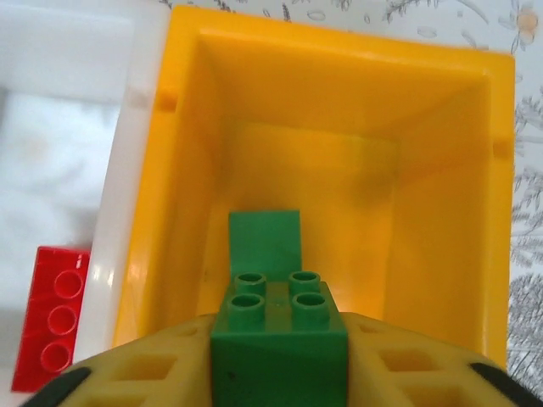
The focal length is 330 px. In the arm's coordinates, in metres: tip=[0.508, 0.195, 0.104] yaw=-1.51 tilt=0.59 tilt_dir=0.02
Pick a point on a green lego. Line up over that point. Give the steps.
Green lego: pixel (280, 340)
Where the gripper would land: (278, 329)
Error right in the image ~ 0.000 m
Error up in the image ~ 0.002 m
Image right, in the arm's axes = (cos(yaw), sin(yaw)) = (cos(-1.51), sin(-1.51)) = (0.061, -0.998)
Image up, in the arm's axes = (-sin(yaw), cos(yaw)) = (0.998, 0.061)
Move = error right * image right + error up * image up = 0.000 * (0.061, -0.998) + 0.002 * (0.998, 0.061) = (0.002, 0.000) m
New position = tip + move = (0.508, 0.195) + (0.002, 0.000) = (0.510, 0.195) m
Distance to move = sqrt(0.002**2 + 0.000**2) = 0.002 m
Lined up to begin with (within 0.02 m)? 0.002 < 0.02, so yes
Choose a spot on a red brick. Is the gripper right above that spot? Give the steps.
Red brick: pixel (55, 322)
Where the gripper would land: (278, 329)
Error right in the image ~ -0.099 m
Error up in the image ~ -0.009 m, ignoring height (the point only appears above the landing spot because of the viewpoint)
Image right, in the arm's axes = (cos(yaw), sin(yaw)) = (cos(-1.51), sin(-1.51)) = (0.061, -0.998)
Image up, in the arm's axes = (-sin(yaw), cos(yaw)) = (0.998, 0.061)
Move = error right * image right + error up * image up = -0.099 * (0.061, -0.998) + (-0.009) * (0.998, 0.061) = (-0.015, 0.098) m
New position = tip + move = (0.508, 0.195) + (-0.015, 0.098) = (0.493, 0.293) m
Distance to move = sqrt((-0.015)**2 + 0.098**2) = 0.099 m
Lined up (within 0.02 m)? 0.099 >= 0.02, so no
